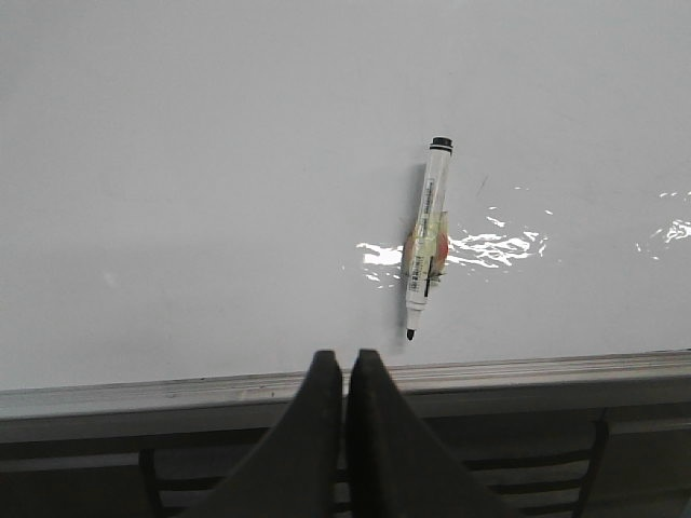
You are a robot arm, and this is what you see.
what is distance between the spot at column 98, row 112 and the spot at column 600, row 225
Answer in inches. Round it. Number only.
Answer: 14
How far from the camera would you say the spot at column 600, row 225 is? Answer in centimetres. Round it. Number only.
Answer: 38
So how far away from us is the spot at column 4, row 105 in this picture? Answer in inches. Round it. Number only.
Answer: 14
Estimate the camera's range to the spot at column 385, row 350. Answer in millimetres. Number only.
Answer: 375
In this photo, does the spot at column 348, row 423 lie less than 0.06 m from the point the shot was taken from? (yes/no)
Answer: no
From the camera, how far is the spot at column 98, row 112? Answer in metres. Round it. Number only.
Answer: 0.37
